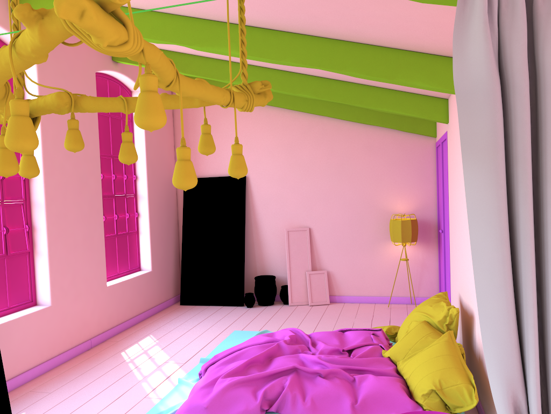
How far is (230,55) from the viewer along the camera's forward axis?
240cm

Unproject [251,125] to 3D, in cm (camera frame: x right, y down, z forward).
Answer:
(-42, -150, 825)

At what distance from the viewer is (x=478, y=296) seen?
1982 mm

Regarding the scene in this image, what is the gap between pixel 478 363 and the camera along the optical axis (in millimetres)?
4007

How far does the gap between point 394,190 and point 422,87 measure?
3.76 meters

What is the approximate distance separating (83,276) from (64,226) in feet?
2.37

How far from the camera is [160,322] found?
7.20 m

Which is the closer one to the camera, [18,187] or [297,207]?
[18,187]

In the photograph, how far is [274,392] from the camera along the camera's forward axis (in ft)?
12.2

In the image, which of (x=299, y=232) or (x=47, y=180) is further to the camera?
(x=299, y=232)

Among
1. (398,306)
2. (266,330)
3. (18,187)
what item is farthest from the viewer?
(398,306)

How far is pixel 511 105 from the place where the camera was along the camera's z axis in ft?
6.03

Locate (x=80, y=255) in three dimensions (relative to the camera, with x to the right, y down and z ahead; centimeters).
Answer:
(-244, 53, 598)

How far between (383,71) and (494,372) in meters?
2.85

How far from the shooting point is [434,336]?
4150 mm

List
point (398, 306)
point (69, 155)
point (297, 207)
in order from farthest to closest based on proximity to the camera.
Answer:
point (297, 207), point (398, 306), point (69, 155)

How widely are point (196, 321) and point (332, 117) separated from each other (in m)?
3.91

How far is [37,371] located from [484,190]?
5.08 m

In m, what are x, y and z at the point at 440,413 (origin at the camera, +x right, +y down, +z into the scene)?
(1.06, 1.29, 3.07)

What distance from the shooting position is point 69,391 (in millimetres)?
4762

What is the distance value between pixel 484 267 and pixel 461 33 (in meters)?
0.95

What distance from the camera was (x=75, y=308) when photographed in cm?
586
